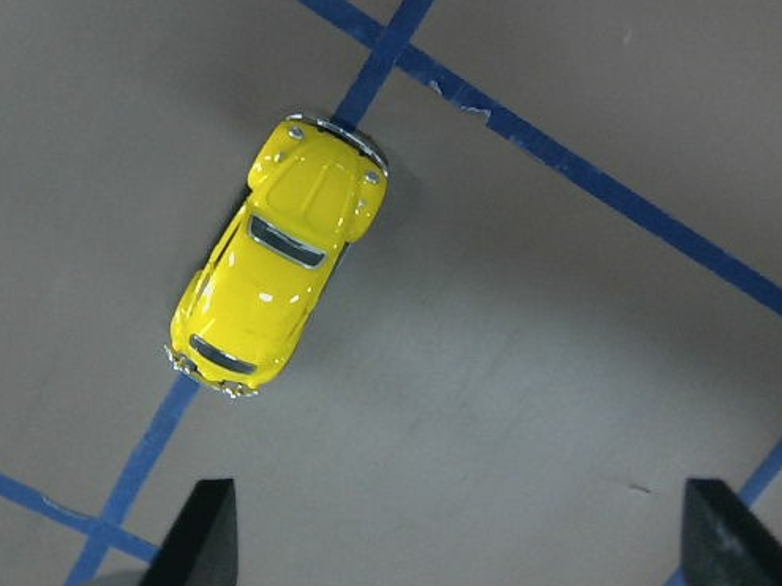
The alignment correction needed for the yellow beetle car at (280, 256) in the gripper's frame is 2.1 inches to the left and 1.5 inches up.
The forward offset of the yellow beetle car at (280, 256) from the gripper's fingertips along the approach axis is 4.0 inches.
